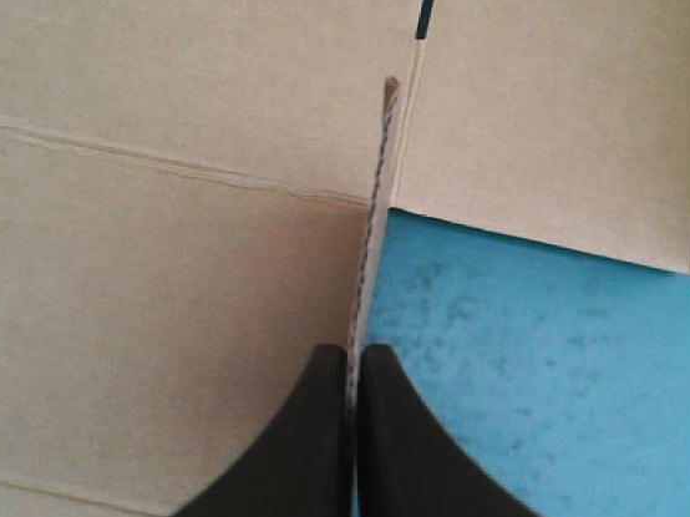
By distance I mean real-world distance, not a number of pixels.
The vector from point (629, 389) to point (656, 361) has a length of 0.013 m.
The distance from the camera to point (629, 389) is 0.200 m.
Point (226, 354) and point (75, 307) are 0.048 m apart.
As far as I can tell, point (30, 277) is 0.191 m from the camera.
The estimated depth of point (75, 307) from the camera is 0.190 m.
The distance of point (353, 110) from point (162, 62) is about 0.065 m.
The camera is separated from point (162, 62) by 0.203 m.
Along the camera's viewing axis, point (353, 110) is 0.205 m out.
